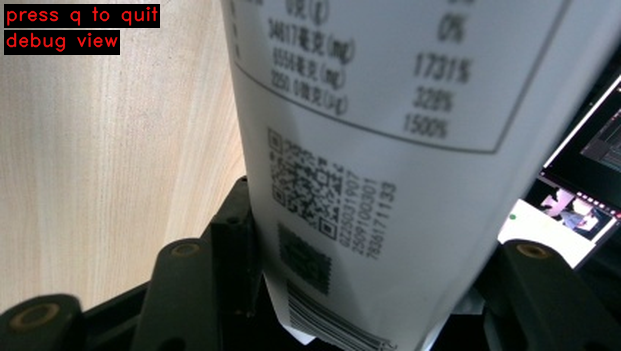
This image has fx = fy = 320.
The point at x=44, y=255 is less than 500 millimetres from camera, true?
Yes.
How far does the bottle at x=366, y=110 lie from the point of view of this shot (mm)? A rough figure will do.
48 millimetres.
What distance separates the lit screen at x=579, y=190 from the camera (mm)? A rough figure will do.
1680 millimetres.
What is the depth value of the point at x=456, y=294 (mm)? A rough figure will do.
69 millimetres.
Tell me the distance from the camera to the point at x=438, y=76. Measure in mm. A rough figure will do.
42 millimetres.
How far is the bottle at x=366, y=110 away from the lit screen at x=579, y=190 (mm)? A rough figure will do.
2168 millimetres.
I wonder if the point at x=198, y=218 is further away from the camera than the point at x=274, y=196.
Yes.
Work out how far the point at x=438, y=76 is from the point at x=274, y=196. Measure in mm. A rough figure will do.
40 millimetres.
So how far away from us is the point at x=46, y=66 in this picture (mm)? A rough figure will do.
142 millimetres.
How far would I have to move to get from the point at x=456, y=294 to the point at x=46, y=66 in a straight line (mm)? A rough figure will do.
183 millimetres.
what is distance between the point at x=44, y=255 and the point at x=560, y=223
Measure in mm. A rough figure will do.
2243 millimetres.
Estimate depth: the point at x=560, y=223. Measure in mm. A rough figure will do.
1778 millimetres.
